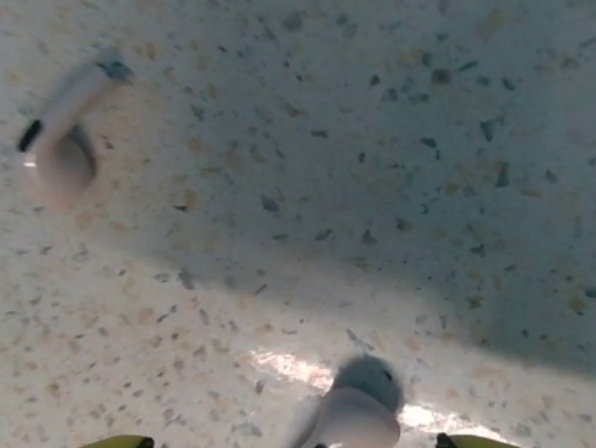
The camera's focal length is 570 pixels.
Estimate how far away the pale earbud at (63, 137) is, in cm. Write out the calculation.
True size ≈ 3.0 cm
Edge pixels: (41, 200), (89, 66)
Size in the image = √((89 − 41)² + (200 − 66)²) = 142 px
Distance = focal length × true size ÷ size in the image = 570 × 3.0 ÷ 142 = 12.0 cm
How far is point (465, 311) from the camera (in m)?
0.111
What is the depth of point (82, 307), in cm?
13.6
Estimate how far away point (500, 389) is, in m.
0.113
